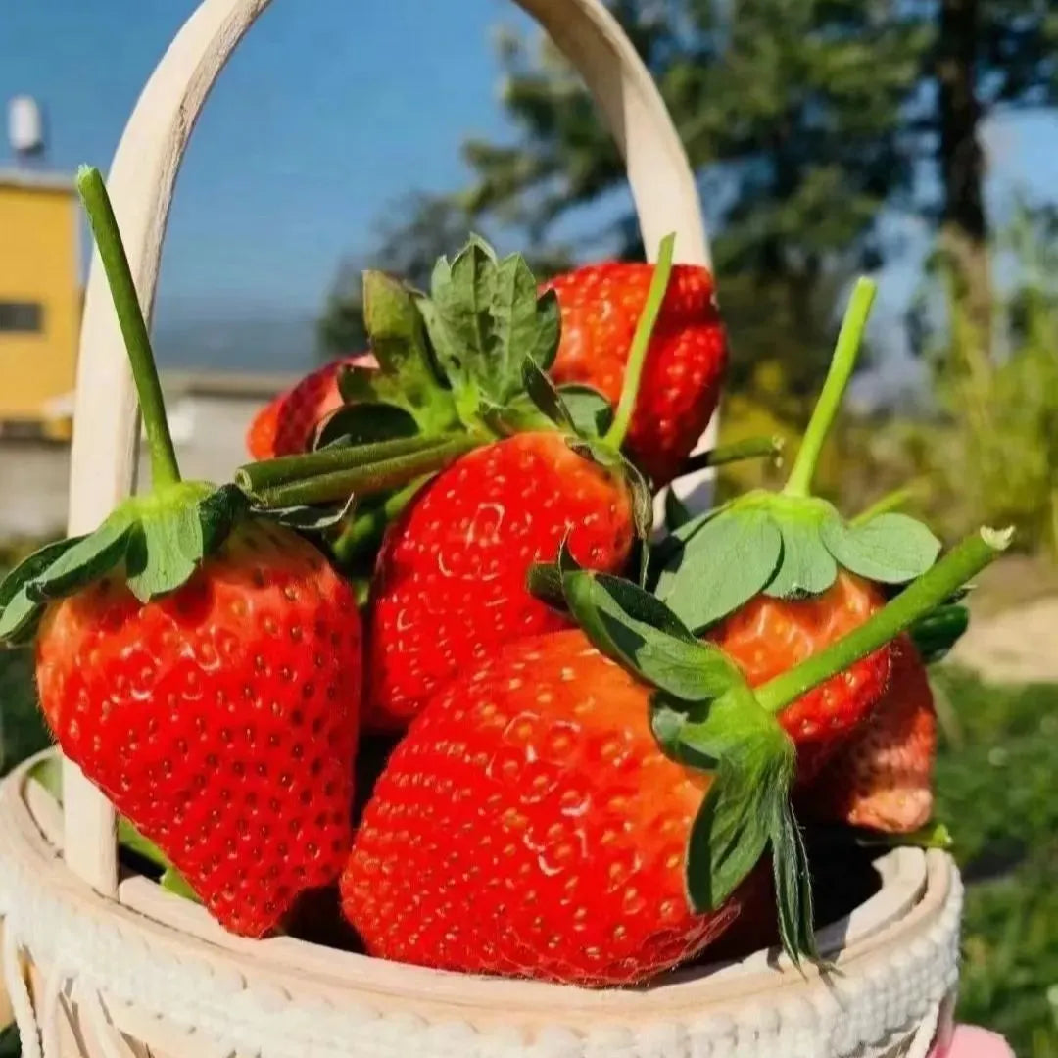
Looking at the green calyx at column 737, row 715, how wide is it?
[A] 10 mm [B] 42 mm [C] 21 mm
[B]

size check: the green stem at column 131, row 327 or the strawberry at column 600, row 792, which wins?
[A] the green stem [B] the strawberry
[B]

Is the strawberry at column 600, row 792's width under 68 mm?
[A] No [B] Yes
[B]

